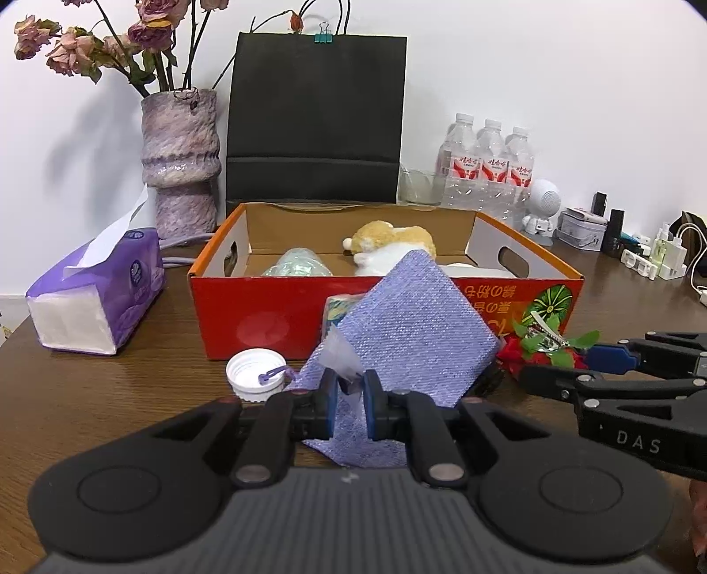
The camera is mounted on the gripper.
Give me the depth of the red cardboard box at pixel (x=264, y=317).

That's 8.7 in.

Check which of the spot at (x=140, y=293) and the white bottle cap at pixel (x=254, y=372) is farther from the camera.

The spot at (x=140, y=293) is deeper.

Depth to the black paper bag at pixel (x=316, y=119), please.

That's 16.7 in.

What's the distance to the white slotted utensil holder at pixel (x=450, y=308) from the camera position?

I can't find the white slotted utensil holder in this picture.

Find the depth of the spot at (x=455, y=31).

Estimated at 17.8 in.

